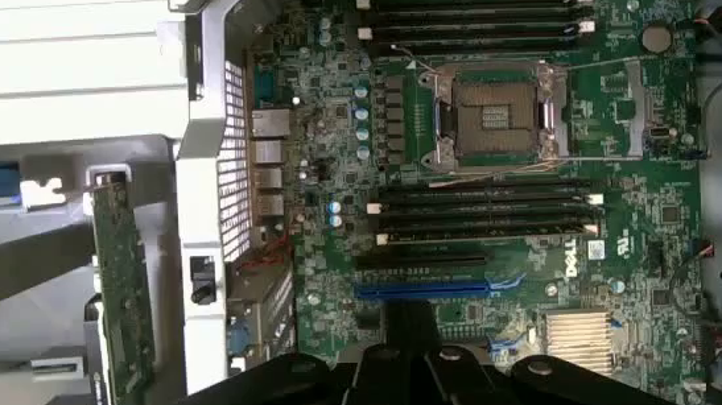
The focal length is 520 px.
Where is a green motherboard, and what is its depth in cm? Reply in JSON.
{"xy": [358, 81], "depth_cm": 35.5}
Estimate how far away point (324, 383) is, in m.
0.10
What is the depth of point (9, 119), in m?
0.38
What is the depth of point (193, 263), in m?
0.21
